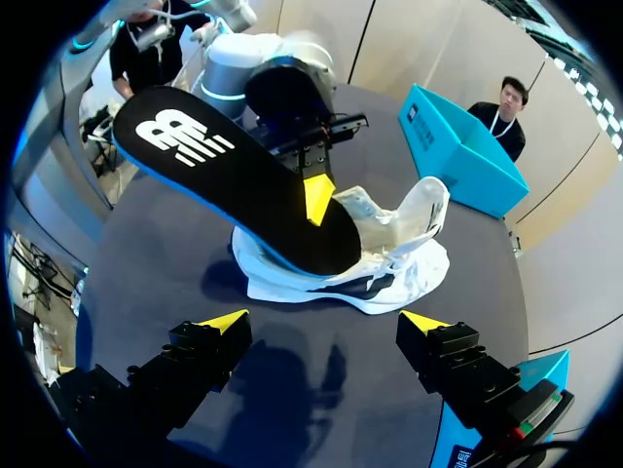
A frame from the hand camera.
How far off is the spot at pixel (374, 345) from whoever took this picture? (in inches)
9.4 in
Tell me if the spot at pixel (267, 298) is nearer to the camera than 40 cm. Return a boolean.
True
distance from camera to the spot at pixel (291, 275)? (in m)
0.184 m
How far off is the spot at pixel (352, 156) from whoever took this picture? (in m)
0.409 m
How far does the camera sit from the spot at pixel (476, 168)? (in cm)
31.7 cm
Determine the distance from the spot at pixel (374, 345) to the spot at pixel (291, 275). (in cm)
15.2 cm
